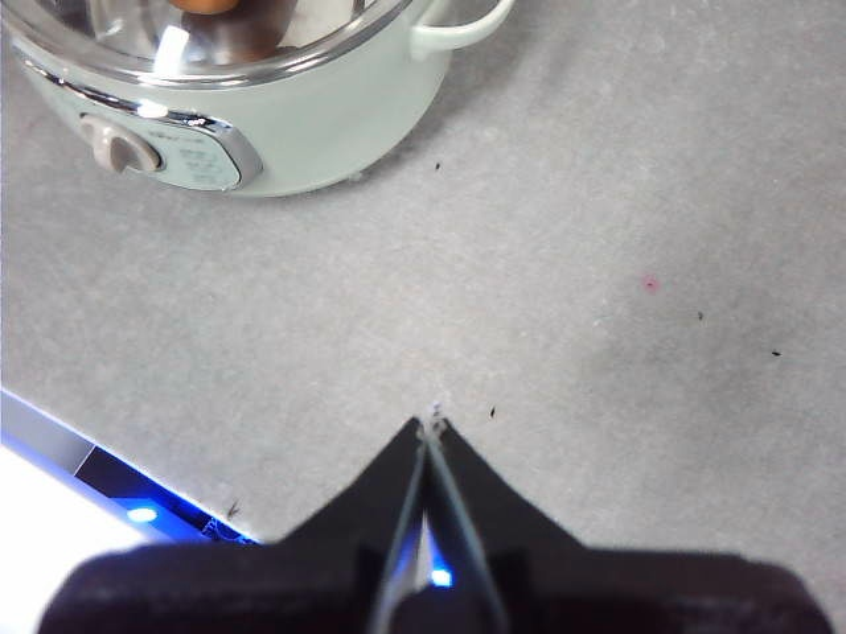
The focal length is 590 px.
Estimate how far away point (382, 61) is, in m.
0.29
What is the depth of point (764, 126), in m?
0.42
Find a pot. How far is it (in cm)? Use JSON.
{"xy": [245, 98], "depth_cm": 26.8}
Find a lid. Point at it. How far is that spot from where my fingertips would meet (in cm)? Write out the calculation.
Where the fingertips would meet: pixel (433, 430), depth ≈ 13.4 cm
Lid: pixel (107, 46), depth ≈ 26.2 cm
Ahead = object depth - fingertip depth = 26.2 - 13.4 = 12.8 cm
Right of the fingertips ≈ -14.3 cm
Down from the fingertips ≈ -14.4 cm
Distance = sqrt(ahead^2 + right^2 + down^2) = sqrt(12.8^2 + (-14.3)^2 + (-14.4)^2) = 24.0 cm
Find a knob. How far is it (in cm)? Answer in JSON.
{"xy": [119, 148], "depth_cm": 29.6}
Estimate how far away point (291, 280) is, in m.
0.38
